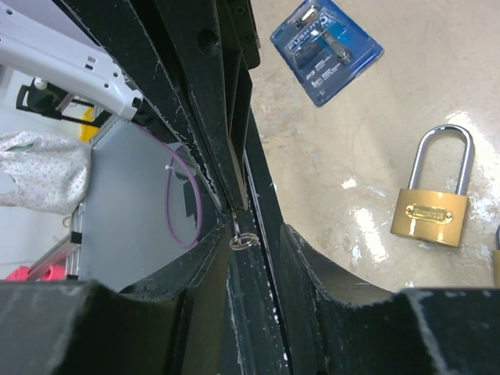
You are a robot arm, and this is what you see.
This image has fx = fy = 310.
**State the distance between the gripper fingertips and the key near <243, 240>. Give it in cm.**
About 1.5 cm from the key near <243, 240>.

